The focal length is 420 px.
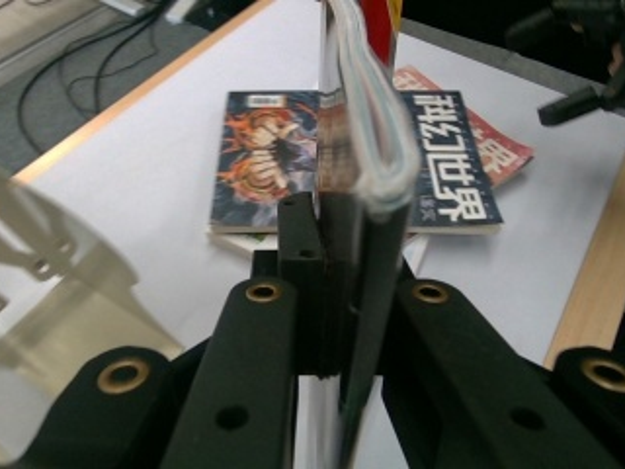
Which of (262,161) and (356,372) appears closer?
(356,372)

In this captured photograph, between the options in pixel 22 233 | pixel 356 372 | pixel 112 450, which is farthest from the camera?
pixel 22 233

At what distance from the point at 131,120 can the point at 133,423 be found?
0.50 m

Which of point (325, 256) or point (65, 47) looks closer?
point (325, 256)

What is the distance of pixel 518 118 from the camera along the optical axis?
0.51 m

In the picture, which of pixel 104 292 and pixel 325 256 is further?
pixel 104 292

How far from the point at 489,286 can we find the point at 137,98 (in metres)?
0.46

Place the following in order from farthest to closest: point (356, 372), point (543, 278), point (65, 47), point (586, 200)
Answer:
point (65, 47) > point (586, 200) > point (543, 278) > point (356, 372)

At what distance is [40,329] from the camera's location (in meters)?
0.34

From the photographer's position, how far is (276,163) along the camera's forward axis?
41.3 centimetres

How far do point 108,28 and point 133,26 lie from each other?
10.5cm

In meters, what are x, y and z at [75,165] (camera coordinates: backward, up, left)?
(-0.445, 0.075, 0.258)

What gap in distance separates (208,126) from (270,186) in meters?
0.14

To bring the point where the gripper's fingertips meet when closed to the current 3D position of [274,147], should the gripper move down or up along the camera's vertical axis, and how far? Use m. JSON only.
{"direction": "up", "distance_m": 0.094}

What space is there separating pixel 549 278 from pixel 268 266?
1.220ft

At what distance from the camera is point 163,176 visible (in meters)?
0.44

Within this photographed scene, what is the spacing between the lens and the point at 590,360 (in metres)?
0.06

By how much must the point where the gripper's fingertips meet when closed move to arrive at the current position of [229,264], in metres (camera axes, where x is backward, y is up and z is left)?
(-0.273, -0.021, 0.082)

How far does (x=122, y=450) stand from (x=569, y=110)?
393 mm

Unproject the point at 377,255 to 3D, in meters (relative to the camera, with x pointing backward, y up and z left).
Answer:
(-0.056, -0.003, -0.008)

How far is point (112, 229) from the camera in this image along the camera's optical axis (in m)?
0.40

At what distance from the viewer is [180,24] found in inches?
68.14

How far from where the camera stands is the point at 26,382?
0.32 metres

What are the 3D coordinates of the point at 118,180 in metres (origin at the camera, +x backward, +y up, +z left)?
(-0.436, 0.057, 0.205)

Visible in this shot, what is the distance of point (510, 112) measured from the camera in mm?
511

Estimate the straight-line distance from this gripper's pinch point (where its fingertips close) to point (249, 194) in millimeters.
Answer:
289

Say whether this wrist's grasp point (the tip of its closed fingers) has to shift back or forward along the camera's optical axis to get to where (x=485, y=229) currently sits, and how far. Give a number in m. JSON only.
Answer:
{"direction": "forward", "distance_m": 0.270}
